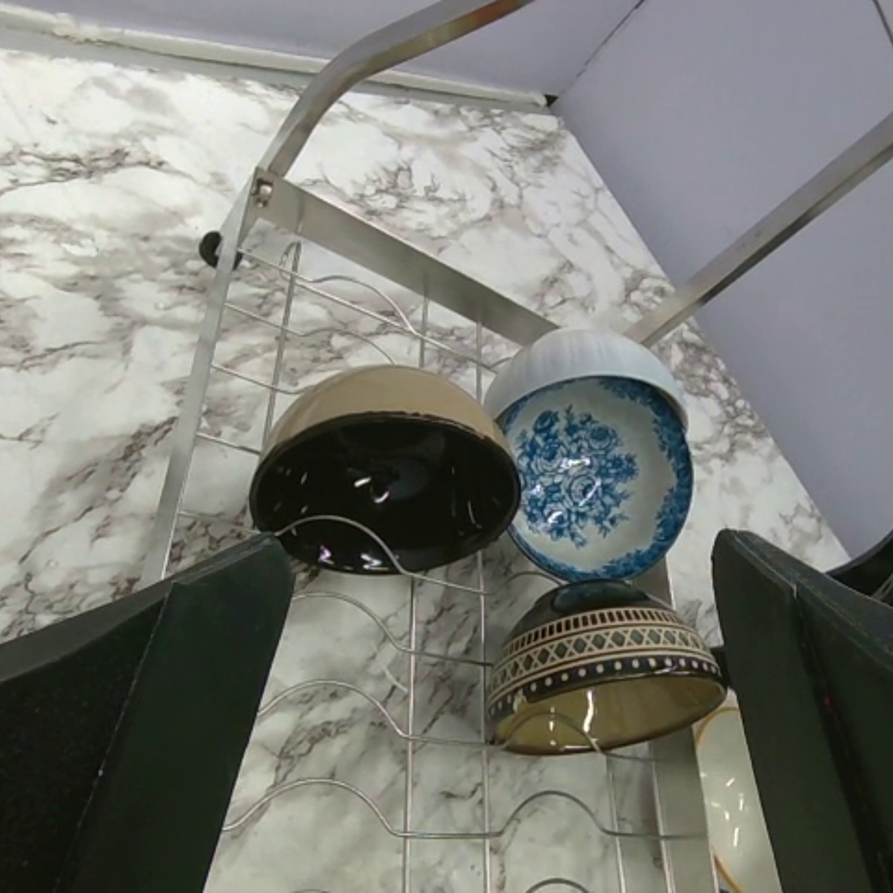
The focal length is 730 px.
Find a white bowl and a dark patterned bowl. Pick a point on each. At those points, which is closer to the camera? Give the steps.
White bowl: at (568, 354), depth ≈ 37.2 cm
Dark patterned bowl: at (599, 668), depth ≈ 30.6 cm
Comparison: 30.6 < 37.2
Answer: dark patterned bowl
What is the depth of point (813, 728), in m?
0.098
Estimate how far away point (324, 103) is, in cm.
34.2
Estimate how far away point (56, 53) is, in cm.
41.2
